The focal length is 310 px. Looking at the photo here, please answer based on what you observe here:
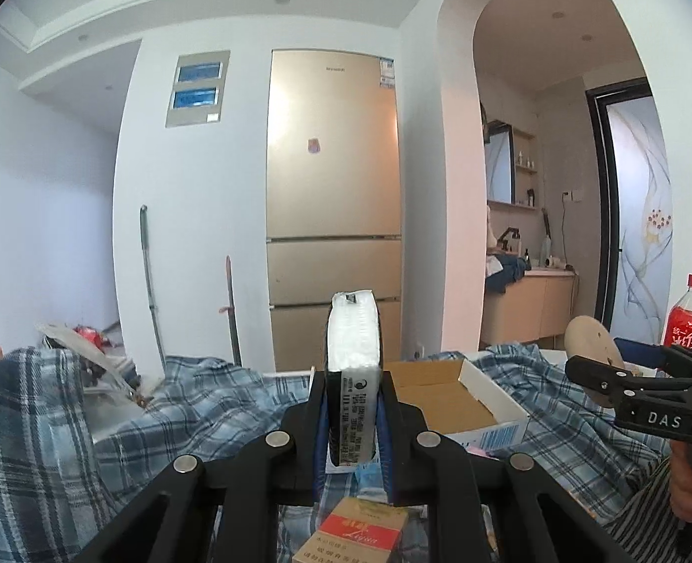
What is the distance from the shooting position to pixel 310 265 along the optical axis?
112.2 cm

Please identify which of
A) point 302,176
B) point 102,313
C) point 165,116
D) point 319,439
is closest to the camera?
point 319,439

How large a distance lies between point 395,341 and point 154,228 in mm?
1363

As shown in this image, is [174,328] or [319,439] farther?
[174,328]

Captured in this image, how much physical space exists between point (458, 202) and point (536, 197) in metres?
1.123

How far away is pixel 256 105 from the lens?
56.84 inches

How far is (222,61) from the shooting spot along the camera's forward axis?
1.343 metres

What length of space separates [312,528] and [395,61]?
2169 millimetres

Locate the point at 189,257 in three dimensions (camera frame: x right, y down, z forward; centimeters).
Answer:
(-83.1, -13.6, 147.3)

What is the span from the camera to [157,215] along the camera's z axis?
139.8cm

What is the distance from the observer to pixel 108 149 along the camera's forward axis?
2496mm

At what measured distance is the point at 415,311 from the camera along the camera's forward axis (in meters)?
1.647

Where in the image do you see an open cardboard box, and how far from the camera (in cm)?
(452,398), 40.0 cm

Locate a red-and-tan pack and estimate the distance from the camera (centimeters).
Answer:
(347, 547), 14.2 centimeters

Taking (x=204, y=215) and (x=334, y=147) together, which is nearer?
(x=334, y=147)

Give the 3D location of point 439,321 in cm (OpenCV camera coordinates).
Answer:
(44.6, 18.7, 140.6)

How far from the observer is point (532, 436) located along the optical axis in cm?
28.7

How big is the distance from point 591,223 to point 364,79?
67.11 inches

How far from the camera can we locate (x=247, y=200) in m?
1.511

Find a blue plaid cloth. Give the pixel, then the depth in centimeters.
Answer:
(192, 413), 31.0 centimeters
